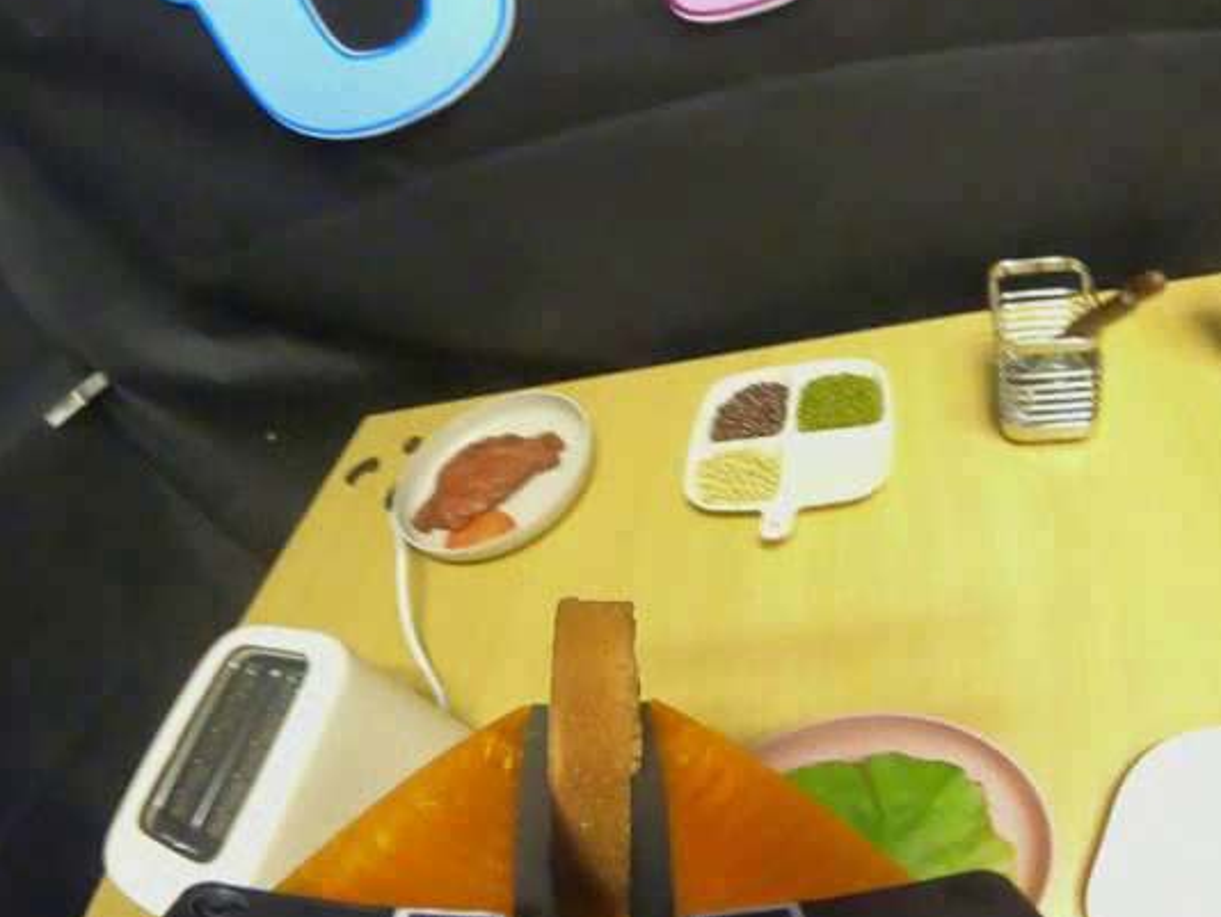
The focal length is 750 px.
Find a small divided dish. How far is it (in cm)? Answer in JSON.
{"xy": [796, 421], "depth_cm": 56.9}
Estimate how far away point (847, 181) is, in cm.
57.9
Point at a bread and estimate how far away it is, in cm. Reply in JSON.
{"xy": [584, 753], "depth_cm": 11.6}
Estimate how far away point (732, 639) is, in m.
0.46
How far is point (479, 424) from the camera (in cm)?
75.6
